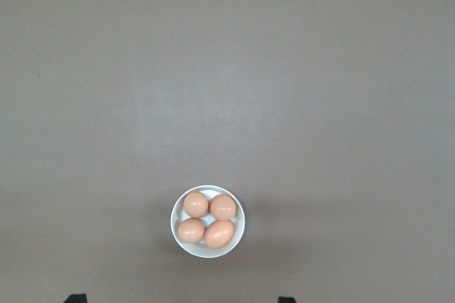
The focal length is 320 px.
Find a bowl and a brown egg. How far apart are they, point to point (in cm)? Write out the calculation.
Bowl: pixel (199, 250), depth ≈ 52.8 cm
Brown egg: pixel (218, 234), depth ≈ 51.9 cm
Difference in the image plane ≈ 4.0 cm
Depth difference = 52.8 - 51.9 = 0.9 cm
Total distance = √(difference in the image plane² + depth difference²) = √(4.0² + 0.9²) = 4.1 cm
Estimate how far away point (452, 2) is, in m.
0.518
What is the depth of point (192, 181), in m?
0.560
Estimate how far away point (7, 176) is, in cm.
56.8
